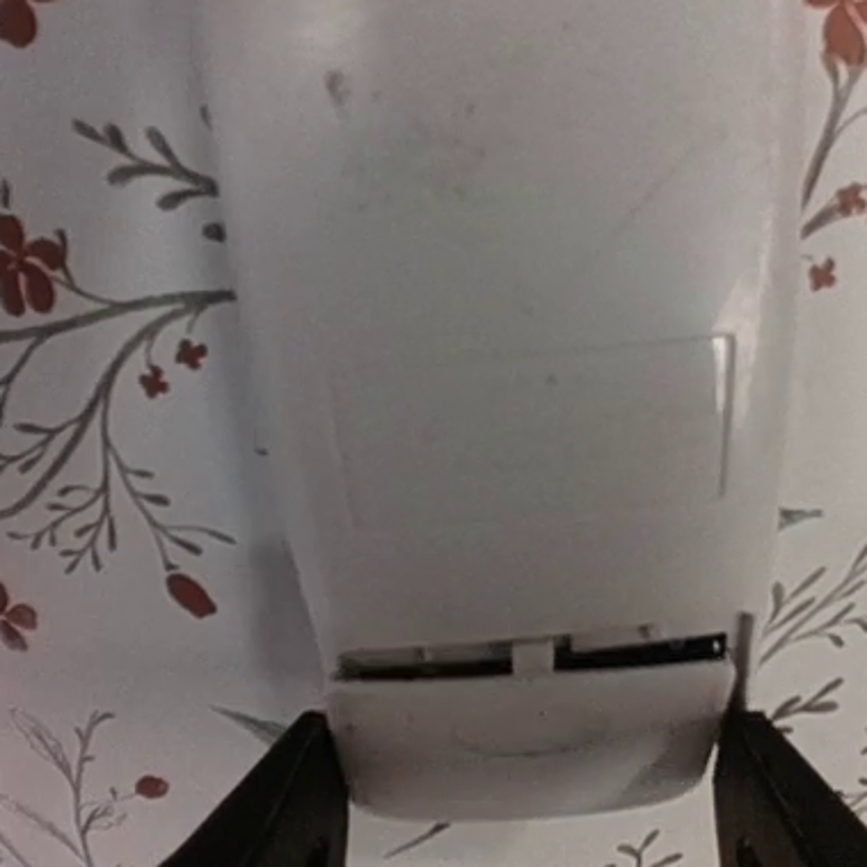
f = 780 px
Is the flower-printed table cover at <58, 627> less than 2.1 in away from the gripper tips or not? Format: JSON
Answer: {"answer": false}
